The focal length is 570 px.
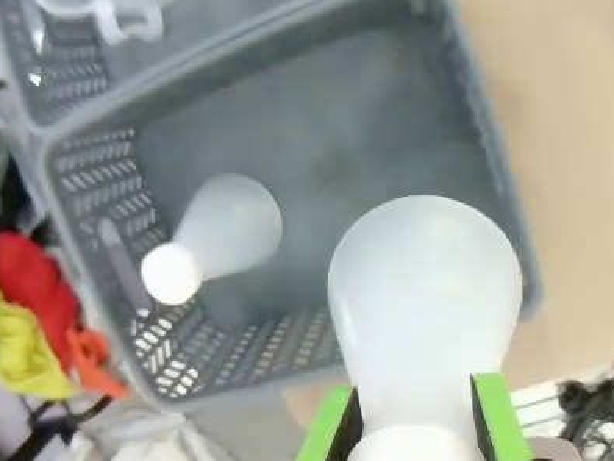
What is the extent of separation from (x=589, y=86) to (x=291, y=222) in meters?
0.271

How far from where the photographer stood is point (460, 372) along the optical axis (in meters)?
0.146

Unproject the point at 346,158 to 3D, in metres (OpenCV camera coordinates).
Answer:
(0.031, -0.058, 0.457)

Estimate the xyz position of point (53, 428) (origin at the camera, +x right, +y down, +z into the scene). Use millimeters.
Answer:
(-860, 645, 1693)

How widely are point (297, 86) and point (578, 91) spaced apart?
0.225 meters

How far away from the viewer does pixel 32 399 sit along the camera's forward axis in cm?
168.2

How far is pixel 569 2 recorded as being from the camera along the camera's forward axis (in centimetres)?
38.5

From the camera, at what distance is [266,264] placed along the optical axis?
49.9 centimetres

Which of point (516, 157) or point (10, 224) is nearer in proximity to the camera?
point (516, 157)

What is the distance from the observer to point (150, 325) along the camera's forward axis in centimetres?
45.0

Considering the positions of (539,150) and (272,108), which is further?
(272,108)

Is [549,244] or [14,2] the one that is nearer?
[14,2]

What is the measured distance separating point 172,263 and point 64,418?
5.342ft

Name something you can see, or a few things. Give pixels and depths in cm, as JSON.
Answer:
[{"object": "translucent white conical flask", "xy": [422, 297], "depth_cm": 17.7}]

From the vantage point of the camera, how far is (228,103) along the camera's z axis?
467 mm

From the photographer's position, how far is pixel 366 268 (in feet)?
0.650

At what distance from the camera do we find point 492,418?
11.8 centimetres

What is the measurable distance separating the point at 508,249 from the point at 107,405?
1795mm
